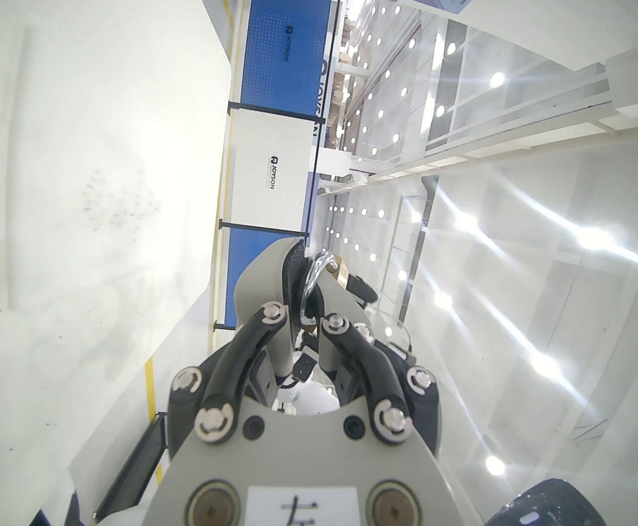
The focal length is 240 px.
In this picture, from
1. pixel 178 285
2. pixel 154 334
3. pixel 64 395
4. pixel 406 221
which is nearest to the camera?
pixel 64 395

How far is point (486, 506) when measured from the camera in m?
5.548

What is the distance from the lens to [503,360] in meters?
5.883

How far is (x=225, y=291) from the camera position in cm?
348.7

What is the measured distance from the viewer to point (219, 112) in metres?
0.535

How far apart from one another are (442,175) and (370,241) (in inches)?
149.26

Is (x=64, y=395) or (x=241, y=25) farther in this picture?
(x=241, y=25)

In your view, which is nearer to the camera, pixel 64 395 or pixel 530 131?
pixel 64 395

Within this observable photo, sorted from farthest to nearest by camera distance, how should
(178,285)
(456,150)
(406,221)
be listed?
(406,221), (456,150), (178,285)

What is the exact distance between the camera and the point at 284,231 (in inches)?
128.33

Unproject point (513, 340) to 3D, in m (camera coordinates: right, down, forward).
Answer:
(5.136, 1.949, 5.766)

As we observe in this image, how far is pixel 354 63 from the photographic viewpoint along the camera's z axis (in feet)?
33.874

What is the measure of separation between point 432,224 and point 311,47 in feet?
24.029

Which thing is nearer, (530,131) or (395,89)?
(530,131)

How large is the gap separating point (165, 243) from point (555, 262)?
8535 millimetres

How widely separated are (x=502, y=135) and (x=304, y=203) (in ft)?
20.064

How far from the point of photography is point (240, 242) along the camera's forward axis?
326.9 centimetres

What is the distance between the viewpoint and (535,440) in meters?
4.959

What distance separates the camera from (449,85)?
7.228 meters

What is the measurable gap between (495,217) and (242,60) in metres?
7.516

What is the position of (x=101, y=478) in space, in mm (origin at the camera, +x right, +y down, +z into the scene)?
(-1252, 1290, 1274)

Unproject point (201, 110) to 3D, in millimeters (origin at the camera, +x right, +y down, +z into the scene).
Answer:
(-205, -289, 437)

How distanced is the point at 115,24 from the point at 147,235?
9.08 inches
